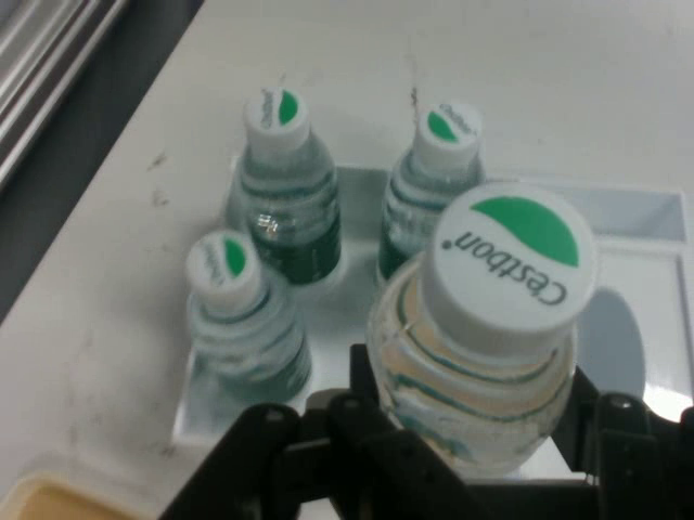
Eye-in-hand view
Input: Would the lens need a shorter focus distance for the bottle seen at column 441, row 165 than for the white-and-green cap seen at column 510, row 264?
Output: no
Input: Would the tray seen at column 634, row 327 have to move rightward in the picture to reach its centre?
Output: no
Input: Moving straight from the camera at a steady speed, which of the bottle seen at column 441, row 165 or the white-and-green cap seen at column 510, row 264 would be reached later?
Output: the bottle
